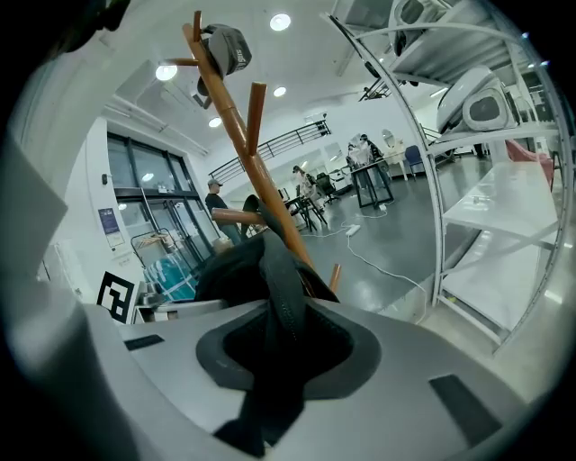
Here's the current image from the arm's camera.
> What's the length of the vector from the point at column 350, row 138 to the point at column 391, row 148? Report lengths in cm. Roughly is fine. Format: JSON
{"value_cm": 175}
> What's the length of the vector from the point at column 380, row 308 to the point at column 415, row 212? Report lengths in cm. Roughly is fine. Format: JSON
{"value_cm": 141}
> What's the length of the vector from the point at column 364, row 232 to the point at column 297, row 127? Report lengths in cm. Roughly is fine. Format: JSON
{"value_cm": 575}
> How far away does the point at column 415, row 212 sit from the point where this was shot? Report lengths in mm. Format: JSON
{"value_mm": 1337}
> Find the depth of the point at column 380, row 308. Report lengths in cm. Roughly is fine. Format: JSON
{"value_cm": 66}
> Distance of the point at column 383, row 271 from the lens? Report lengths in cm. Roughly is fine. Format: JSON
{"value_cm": 89}
